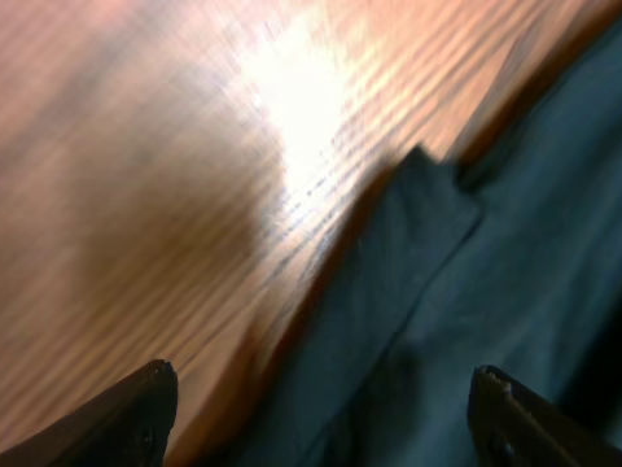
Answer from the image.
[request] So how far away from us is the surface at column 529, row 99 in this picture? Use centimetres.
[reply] It's about 14.4 centimetres away.
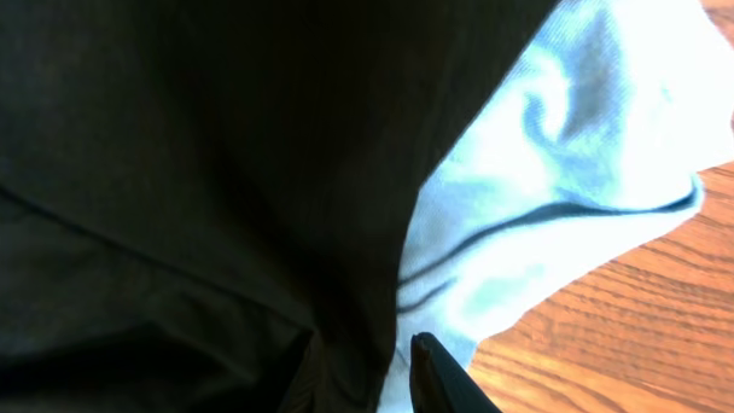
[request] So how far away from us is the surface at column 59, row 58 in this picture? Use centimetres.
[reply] It's about 9.7 centimetres away.
